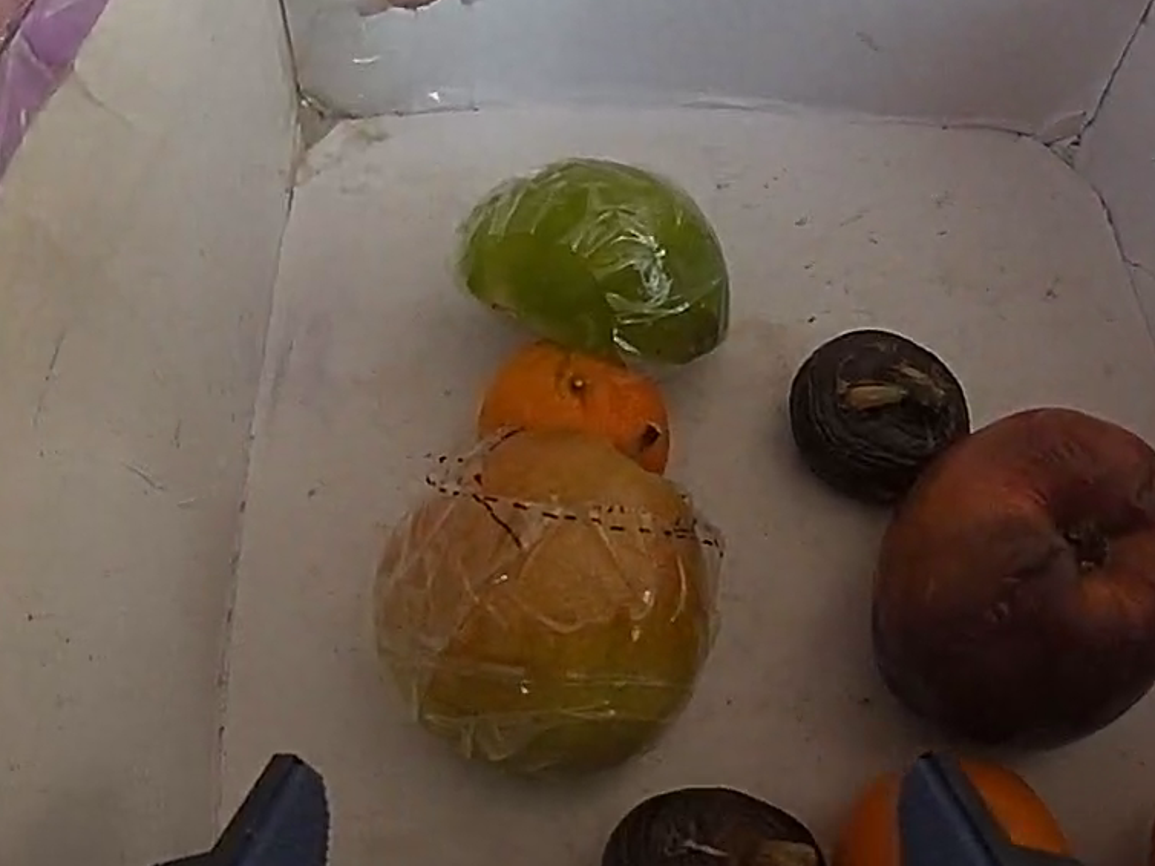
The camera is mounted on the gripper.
If the arm must stay on the far side of the brown apple from the wrapped yellow fruit at (x=544, y=603), which side of the brown apple should it be on, right or left? Return JSON.
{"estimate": "right"}
If the brown apple and the small orange at (x=575, y=403) swapped places, would the brown apple end up farther right in the picture? Return JSON.
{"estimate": "no"}
Which is safer from a crop that removes the bottom part of the photo, the small orange at (x=575, y=403) or the brown apple? Return JSON.
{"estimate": "the small orange"}
